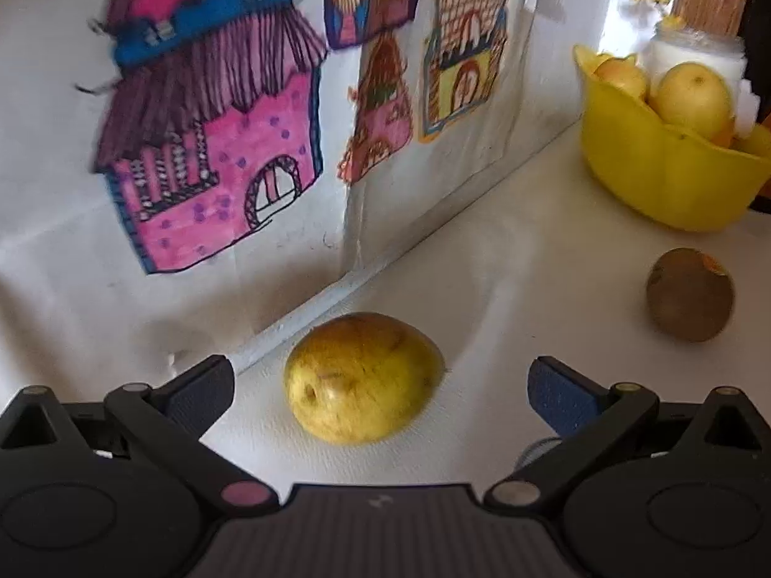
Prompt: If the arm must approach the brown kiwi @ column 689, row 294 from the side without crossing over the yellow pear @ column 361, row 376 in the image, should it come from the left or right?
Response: right

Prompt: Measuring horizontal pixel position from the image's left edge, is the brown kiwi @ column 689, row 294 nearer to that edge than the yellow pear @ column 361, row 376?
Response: no

